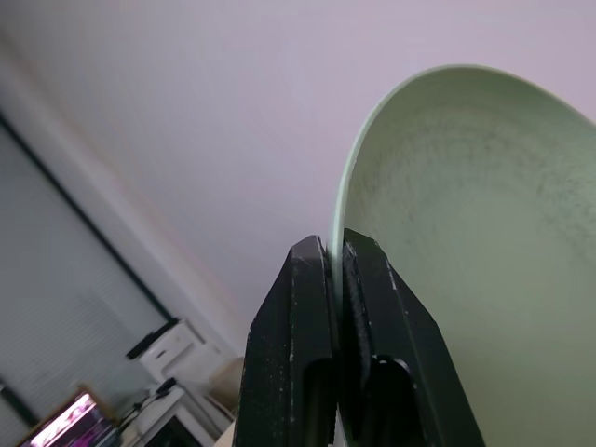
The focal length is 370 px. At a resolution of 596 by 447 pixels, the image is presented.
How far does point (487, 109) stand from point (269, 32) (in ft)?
2.386

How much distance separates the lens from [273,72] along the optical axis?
2.651ft

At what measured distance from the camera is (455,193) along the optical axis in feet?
0.488

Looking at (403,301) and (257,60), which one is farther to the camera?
(257,60)

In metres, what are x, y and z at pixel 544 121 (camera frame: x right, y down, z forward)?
(0.116, -0.047, 0.167)

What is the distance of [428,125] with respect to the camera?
139 millimetres

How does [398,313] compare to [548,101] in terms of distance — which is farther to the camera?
[548,101]

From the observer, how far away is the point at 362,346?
64mm

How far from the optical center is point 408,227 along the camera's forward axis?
13.2cm

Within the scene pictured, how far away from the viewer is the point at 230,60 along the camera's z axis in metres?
0.841

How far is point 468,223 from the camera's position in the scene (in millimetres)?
150

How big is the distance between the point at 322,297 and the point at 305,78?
2.573 ft

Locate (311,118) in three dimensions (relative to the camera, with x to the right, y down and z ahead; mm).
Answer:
(41, -231, 814)

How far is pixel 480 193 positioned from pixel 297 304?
0.123 m

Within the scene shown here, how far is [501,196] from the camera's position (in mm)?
163

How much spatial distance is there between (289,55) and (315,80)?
7.8 cm

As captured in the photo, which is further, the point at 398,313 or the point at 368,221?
the point at 368,221

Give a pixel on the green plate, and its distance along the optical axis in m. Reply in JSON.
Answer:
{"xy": [466, 234], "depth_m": 0.148}
